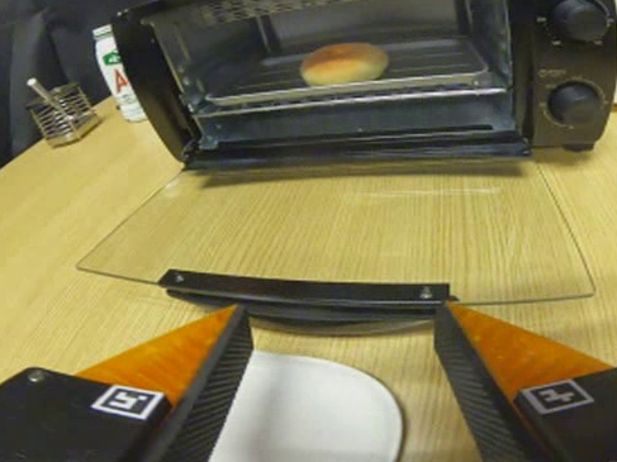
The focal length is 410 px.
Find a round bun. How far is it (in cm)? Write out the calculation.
Location: (350, 62)
Edge pixels: (300, 68), (388, 58)
Size in pixels = √((388 - 300)² + (68 - 58)²) = 89 px
Actual size ≈ 7.1 cm
Depth = focal length · actual size / size in pixels = 410 · 7.1 / 89 = 32.7 cm
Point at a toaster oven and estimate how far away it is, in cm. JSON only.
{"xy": [490, 18], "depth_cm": 26.9}
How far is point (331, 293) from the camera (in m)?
0.19
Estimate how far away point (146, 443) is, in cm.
6.1
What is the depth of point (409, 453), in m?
0.13
